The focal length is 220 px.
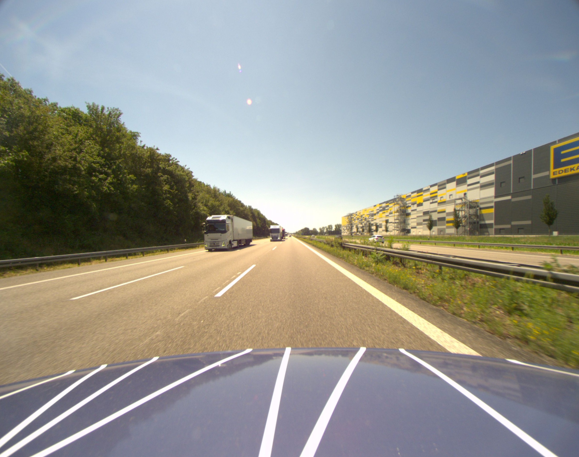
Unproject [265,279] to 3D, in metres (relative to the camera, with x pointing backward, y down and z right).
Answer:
(-8.16, 1.93, -0.89)

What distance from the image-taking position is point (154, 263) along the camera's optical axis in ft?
46.7

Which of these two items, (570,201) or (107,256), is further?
(570,201)

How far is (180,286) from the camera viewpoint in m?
7.42

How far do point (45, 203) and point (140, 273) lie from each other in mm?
12625

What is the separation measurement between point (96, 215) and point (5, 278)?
31.7 feet

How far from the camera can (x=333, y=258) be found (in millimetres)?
14070

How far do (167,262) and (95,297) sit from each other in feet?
29.7

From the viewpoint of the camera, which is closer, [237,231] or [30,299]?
[30,299]

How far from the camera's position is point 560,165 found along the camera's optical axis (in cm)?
6378

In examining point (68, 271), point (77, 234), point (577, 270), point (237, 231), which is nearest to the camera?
point (577, 270)

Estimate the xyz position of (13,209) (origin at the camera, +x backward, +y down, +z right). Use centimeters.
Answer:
(-1398, -114, -1750)

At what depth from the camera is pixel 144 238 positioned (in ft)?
86.0

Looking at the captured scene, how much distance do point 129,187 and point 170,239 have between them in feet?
30.2

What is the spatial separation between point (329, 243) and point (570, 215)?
8236cm

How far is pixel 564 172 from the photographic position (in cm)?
6296

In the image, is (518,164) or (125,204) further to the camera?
(518,164)

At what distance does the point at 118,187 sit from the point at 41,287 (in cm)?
1674

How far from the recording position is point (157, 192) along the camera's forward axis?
2881 centimetres

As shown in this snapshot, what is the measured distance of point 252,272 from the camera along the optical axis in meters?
9.71

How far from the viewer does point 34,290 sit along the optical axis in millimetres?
7359

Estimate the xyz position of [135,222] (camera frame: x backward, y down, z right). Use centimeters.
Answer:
(-2499, -60, -1747)

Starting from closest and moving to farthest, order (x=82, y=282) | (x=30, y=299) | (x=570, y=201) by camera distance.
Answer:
(x=30, y=299)
(x=82, y=282)
(x=570, y=201)
